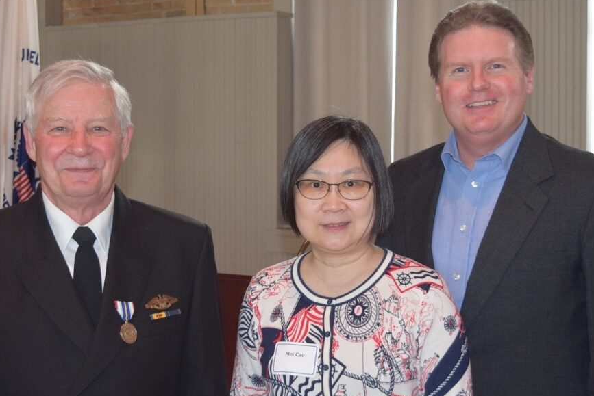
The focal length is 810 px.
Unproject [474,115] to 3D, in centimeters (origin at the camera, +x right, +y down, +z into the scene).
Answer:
(44, -21, 201)

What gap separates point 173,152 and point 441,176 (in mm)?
4101

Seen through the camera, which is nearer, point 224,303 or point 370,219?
point 370,219

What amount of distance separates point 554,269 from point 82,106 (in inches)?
46.4

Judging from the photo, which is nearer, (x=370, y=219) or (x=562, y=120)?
(x=370, y=219)

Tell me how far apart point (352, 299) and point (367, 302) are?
4 centimetres

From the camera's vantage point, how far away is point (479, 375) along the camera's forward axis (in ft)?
6.43

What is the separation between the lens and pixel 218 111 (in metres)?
5.86

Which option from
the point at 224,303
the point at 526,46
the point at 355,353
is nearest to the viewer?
the point at 355,353

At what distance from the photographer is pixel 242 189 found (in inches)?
227

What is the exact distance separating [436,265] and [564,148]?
17.3 inches

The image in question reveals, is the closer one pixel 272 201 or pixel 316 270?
pixel 316 270

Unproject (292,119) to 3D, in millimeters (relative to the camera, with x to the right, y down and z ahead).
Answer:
(-30, -564, 5781)

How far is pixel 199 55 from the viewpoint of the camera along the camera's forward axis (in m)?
5.91

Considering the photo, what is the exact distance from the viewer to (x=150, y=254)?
1979mm

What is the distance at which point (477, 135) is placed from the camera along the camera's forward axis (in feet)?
6.64

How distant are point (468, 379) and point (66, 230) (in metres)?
0.99

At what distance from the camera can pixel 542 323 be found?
190 cm

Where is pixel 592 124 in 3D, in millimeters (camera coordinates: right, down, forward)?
(1735, -430, 4759)

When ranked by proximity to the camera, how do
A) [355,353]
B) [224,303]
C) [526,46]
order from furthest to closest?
[224,303], [526,46], [355,353]

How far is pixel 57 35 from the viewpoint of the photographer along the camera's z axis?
21.3ft

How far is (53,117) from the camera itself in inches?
74.9

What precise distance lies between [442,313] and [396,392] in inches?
7.7
